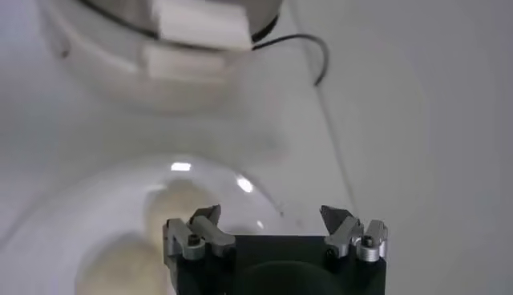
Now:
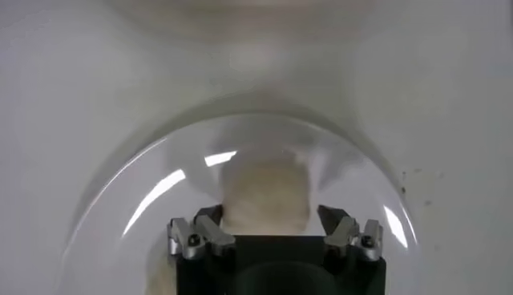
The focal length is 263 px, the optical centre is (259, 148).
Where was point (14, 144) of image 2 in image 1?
[21, 119]
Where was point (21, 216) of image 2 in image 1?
[7, 168]
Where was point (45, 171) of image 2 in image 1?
[39, 140]
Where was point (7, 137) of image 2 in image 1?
[18, 113]
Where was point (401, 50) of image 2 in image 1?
[292, 113]
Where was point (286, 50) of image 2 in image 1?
[223, 99]
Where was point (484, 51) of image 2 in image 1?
[338, 123]
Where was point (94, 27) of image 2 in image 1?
[104, 62]
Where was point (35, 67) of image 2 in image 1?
[55, 76]
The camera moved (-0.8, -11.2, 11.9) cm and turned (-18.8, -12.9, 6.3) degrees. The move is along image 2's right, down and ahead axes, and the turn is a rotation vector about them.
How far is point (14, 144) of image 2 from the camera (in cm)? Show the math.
Same point in image 1: (21, 119)
Lens distortion: small
Without the rotation = (21, 119) rotated by (18.8, 12.9, -6.3) degrees = (94, 59)
Parallax in y = 59 − 144 = -85 px
Pixels from centre = 59 − 148 = -89 px
Depth = (focal length × move down − pixels from centre × move ahead) ÷ parallax = (263 × (-11.2) − (-89) × 11.9) ÷ (-85) = (-2945.6 − (-1059.1)) ÷ (-85) = -1886.5 ÷ (-85) = 22.2 cm
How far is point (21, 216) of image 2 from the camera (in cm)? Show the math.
Same point in image 1: (7, 168)
Lens distortion: small
Without the rotation = (7, 168) rotated by (18.8, 12.9, -6.3) degrees = (98, 105)
Parallax in y = 105 − 216 = -111 px
Pixels from centre = 105 − 148 = -43 px
Depth = (focal length × move down − pixels from centre × move ahead) ÷ parallax = (263 × (-11.2) − (-43) × 11.9) ÷ (-111) = (-2945.6 − (-511.7)) ÷ (-111) = -2433.9 ÷ (-111) = 21.9 cm
